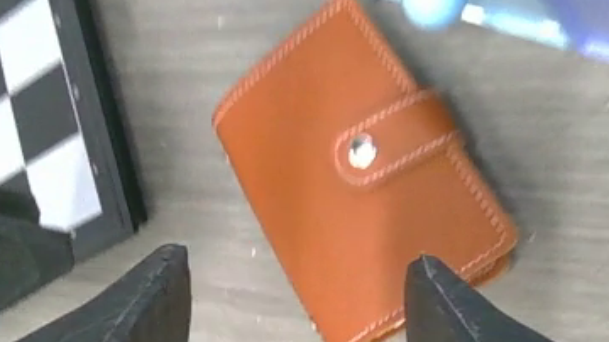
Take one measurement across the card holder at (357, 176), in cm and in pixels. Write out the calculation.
Actual size ≈ 7.8 cm
Opposite edges: (261, 224), (453, 117)
Size in the image = √((453 - 261)² + (224 - 117)²) = 220 px
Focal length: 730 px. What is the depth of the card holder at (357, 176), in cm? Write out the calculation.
Distance from the camera = focal length · actual size / size in the image = 730 · 7.8 / 220 = 25.9 cm
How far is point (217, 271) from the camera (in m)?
0.295
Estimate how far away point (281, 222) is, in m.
0.259
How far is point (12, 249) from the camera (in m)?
0.207
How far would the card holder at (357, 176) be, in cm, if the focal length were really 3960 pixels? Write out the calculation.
Distance from the camera = focal length · actual size / size in the image = 3960 · 7.8 / 220 = 140.4 cm
